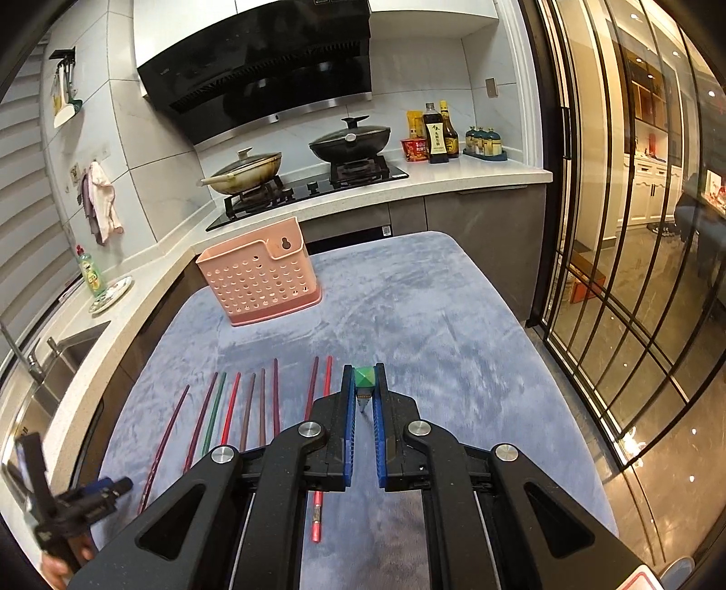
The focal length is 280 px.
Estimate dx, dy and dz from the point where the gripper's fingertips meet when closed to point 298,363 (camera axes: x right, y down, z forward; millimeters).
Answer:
(-94, 45, 251)

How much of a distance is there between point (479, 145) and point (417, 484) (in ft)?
4.366

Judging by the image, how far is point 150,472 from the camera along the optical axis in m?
0.254

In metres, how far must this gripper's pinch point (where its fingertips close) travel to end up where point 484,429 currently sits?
0.190

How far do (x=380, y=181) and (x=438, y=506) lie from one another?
95.0cm

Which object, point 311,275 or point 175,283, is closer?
point 311,275

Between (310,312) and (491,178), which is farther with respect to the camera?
(491,178)

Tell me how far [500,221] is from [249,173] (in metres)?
0.924

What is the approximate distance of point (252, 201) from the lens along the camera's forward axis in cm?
101.0

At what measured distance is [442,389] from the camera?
299 millimetres

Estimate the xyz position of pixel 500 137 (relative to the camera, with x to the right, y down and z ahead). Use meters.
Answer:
(0.620, -0.767, 1.008)

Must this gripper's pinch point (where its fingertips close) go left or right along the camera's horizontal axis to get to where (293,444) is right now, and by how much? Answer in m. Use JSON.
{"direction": "left", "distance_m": 0.020}

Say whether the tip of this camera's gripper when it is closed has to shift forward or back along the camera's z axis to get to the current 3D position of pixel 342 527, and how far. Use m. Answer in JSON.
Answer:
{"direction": "forward", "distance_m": 0.068}

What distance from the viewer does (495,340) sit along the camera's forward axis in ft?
1.105

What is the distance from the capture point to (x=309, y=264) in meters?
0.462

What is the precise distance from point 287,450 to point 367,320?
14.15 inches

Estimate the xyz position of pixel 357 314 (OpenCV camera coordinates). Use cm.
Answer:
(-1.1, 1.5, 43.9)

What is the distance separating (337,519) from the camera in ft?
0.669

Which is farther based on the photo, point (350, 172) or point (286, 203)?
point (350, 172)

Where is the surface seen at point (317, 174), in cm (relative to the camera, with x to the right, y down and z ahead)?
(-22.5, -62.9, 123.5)

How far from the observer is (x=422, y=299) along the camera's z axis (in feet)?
1.426

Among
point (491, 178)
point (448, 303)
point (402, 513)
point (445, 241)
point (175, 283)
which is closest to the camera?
point (402, 513)

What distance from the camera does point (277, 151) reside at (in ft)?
3.866

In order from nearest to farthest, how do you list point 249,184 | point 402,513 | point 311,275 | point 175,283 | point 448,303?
point 402,513, point 448,303, point 311,275, point 175,283, point 249,184

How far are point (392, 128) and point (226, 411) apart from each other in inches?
53.40

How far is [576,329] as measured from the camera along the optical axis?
0.955m

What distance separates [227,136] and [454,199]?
1069mm
